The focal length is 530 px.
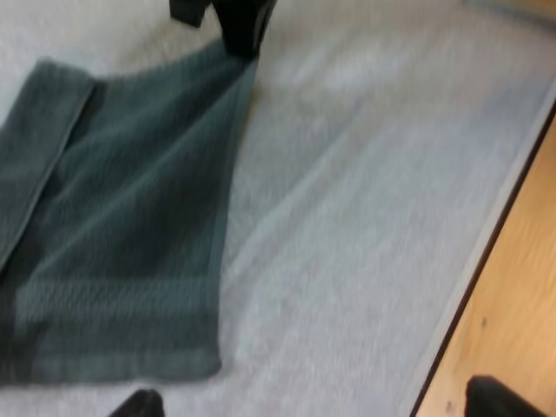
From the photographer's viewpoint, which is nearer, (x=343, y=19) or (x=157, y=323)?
(x=157, y=323)

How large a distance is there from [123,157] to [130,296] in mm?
117

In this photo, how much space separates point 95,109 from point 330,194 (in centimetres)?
21.4

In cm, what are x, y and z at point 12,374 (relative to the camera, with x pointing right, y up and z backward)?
(-18.1, -10.3, -34.9)

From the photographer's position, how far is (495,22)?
525 millimetres

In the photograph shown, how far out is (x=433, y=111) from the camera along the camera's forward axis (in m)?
0.466

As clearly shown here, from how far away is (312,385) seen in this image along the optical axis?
349 millimetres

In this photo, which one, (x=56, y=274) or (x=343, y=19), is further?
(x=343, y=19)

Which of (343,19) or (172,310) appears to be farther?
(343,19)

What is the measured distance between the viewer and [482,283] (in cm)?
38.5

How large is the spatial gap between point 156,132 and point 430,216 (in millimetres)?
230

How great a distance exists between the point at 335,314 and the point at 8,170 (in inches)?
11.19

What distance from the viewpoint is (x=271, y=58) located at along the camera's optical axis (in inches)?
19.55

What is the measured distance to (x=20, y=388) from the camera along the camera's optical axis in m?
0.346

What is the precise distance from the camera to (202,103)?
0.452 m

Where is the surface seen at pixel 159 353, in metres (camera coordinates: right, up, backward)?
(-0.087, -0.091, -0.358)

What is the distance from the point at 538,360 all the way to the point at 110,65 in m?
0.426

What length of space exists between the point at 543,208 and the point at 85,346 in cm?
35.3

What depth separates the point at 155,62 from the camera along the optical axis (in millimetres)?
492

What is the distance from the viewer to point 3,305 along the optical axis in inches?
14.52

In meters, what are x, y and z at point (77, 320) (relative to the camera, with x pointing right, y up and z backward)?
(-0.145, -0.070, -0.367)
